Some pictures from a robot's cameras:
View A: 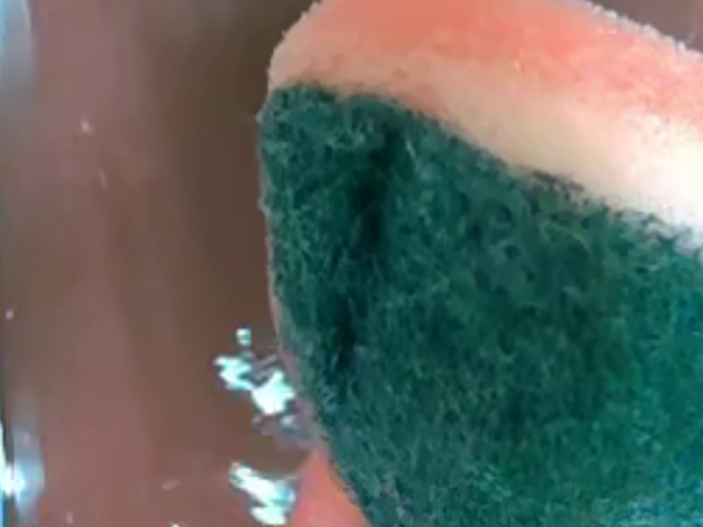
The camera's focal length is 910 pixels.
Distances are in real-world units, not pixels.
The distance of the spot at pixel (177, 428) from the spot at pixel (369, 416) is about 0.139 metres.
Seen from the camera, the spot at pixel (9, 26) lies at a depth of 0.184 metres.
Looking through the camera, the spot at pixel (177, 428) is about 0.209 metres away.
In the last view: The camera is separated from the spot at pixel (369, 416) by 0.078 metres.
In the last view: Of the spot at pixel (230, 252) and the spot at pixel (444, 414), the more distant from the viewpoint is the spot at pixel (230, 252).
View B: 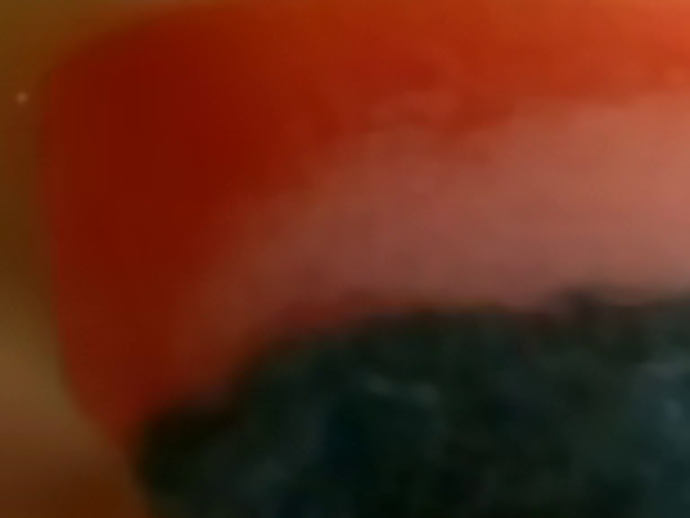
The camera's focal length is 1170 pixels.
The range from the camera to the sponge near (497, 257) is 0.073 metres.
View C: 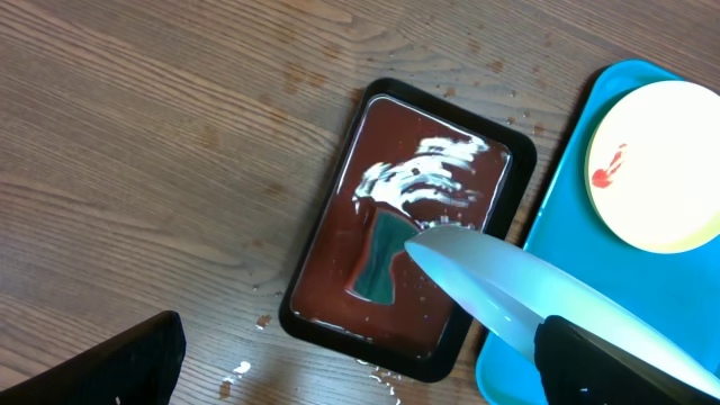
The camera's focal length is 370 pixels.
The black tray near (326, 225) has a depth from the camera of 0.389 metres.
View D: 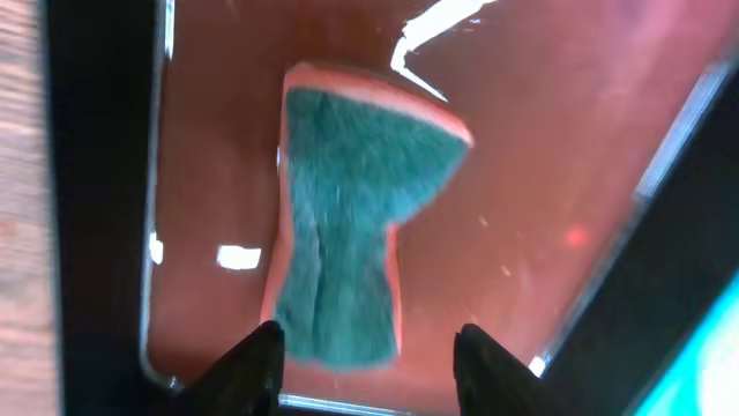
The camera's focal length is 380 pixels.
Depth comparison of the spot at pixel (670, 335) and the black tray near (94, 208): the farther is the spot at pixel (670, 335).
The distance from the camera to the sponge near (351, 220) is 0.106 metres.
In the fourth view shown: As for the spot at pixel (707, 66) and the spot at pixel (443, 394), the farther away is the spot at pixel (443, 394).
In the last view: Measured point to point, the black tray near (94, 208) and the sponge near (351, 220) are 0.070 metres apart.
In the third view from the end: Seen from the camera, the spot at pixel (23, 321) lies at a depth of 0.076 metres.
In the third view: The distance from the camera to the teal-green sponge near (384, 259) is 0.396 metres.
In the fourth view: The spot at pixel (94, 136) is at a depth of 0.094 metres.
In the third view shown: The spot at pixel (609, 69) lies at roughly 0.395 metres from the camera.
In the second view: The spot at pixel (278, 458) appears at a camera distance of 0.076 metres.
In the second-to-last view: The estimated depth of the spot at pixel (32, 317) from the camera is 0.374 metres.
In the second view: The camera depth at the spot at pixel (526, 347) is 0.074 metres.
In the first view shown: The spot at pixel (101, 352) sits 0.205 metres from the camera.
